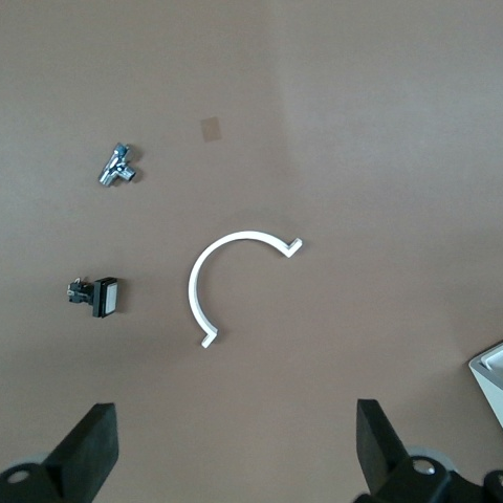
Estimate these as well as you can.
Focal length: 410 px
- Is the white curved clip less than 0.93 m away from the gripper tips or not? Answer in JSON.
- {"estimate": true}
